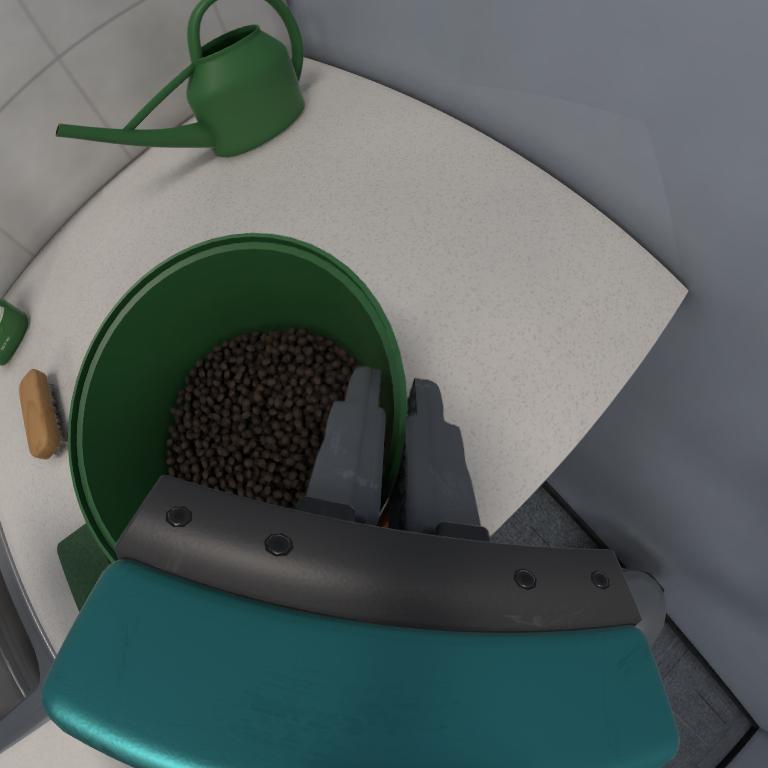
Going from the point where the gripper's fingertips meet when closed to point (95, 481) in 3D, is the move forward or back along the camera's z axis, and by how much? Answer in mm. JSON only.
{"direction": "back", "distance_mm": 18}

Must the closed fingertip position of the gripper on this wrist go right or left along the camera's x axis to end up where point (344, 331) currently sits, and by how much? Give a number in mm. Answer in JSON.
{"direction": "left", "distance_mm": 22}

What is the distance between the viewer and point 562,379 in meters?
0.26

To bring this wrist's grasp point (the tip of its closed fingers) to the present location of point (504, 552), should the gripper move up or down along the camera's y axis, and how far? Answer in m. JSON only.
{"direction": "down", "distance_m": 0.024}

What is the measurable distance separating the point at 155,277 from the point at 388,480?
13.9 cm

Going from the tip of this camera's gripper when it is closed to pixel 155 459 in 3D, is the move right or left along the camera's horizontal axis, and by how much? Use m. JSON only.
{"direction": "left", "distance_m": 0.127}

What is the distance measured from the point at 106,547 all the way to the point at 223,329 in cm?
13.1

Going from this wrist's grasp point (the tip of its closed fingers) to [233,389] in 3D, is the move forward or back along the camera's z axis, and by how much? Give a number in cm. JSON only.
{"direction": "forward", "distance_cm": 4.5}

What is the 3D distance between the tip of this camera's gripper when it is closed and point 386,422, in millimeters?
27

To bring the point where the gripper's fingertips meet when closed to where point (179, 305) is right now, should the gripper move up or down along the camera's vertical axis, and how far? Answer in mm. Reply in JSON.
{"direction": "up", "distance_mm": 47}

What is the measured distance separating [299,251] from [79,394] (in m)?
0.12

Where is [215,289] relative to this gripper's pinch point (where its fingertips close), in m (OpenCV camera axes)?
(-0.086, -0.055, 0.022)

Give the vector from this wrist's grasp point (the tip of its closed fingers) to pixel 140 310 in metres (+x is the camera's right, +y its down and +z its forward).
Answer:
(-0.119, -0.043, 0.004)

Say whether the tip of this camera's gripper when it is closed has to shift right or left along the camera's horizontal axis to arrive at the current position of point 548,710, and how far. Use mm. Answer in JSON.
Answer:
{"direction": "right", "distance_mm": 21}

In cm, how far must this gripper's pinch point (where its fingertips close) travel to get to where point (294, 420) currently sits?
7.3

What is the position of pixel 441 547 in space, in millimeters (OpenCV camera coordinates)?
(10, 29, 64)

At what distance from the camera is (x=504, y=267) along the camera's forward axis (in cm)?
28.8

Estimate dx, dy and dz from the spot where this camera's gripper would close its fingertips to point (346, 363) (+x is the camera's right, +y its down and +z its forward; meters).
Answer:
(-0.023, -0.019, 0.054)

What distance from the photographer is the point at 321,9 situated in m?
0.33

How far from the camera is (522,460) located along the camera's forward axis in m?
0.24
